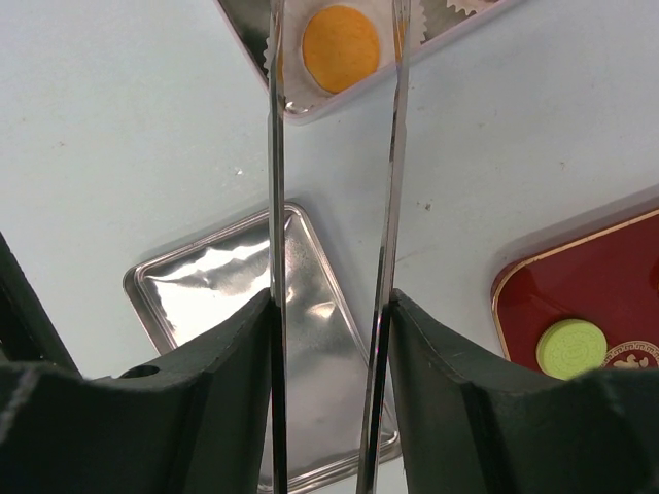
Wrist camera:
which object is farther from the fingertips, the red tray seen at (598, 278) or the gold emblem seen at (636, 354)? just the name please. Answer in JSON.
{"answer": "gold emblem"}
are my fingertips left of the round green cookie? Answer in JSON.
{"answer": true}
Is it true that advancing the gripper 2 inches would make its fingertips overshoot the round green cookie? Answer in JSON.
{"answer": true}
